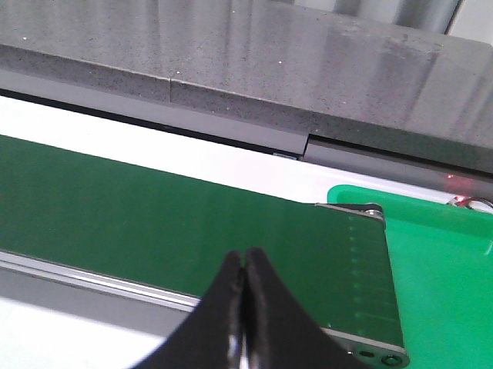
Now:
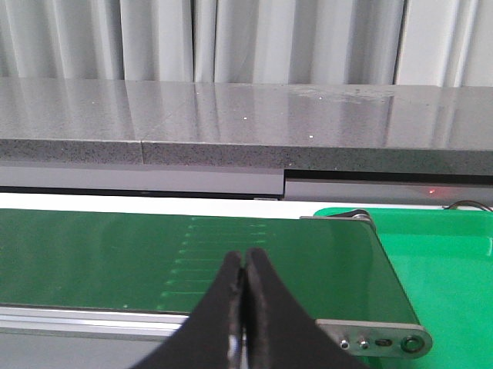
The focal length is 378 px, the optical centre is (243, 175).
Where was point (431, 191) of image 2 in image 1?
[450, 176]
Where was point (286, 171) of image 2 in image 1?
[311, 135]
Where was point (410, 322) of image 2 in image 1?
[395, 343]
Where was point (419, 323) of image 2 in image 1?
[402, 345]
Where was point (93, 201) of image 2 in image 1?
[117, 129]
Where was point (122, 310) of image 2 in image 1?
[143, 283]
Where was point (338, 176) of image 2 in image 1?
[362, 148]
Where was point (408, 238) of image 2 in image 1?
[413, 228]
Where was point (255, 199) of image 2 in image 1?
[274, 154]
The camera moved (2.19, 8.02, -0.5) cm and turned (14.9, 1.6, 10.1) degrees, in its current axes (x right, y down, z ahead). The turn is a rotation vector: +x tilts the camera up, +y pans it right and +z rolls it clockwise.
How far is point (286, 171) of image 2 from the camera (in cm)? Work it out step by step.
Same point in image 1: (311, 135)
Lens distortion: small
Corrected for the turn = (311, 135) rotated by (-14.9, -1.6, -10.1) degrees = (301, 223)
Shift in y = 223 - 171 = 52 px
Pixels from centre = 223 - 175 = 48 px
Depth = (focal length × move down - pixels from centre × move ahead) / shift = (378 × 8.02 - 48 × (-0.5)) / 52 = (3031.56 - (-24)) / 52 = 3055.56 / 52 = 58.8 cm
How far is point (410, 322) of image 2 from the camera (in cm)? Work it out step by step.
Same point in image 1: (395, 343)
Lens distortion: small
Corrected for the turn = (395, 343) rotated by (-14.9, -1.6, -10.1) degrees = (446, 440)
Shift in y = 440 - 322 = 118 px
Pixels from centre = 440 - 175 = 265 px
Depth = (focal length × move down - pixels from centre × move ahead) / shift = (378 × 8.02 - 265 × (-0.5)) / 118 = (3031.56 - (-132.5)) / 118 = 3164.06 / 118 = 26.8 cm
